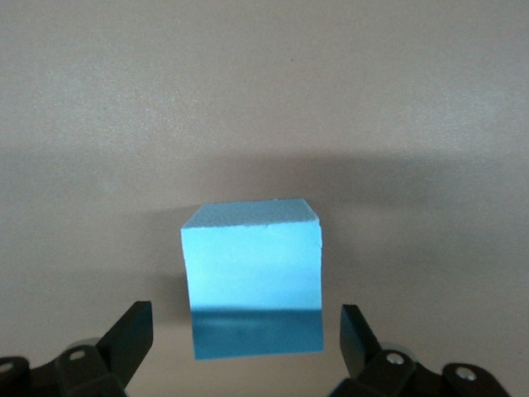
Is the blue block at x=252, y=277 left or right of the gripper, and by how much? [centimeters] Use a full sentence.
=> Measured left/right from the fingertips, the blue block at x=252, y=277 sits 0.5 cm right.
